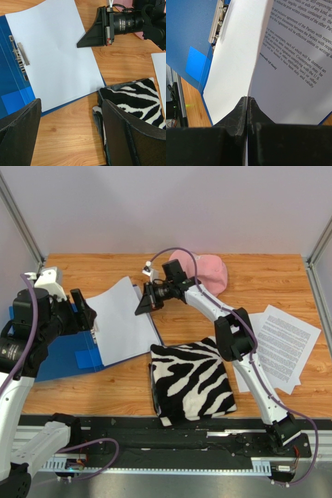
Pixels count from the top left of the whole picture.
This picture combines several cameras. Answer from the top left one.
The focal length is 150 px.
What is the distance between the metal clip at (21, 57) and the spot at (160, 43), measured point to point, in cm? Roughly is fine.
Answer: 37 centimetres.
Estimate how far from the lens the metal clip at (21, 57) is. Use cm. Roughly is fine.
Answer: 42 centimetres.
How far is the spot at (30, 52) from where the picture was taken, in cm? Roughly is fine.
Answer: 43 centimetres.
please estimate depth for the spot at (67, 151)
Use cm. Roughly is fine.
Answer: 43 centimetres.
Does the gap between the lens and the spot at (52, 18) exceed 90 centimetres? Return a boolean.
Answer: False
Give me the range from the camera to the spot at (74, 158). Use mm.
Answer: 430 millimetres.
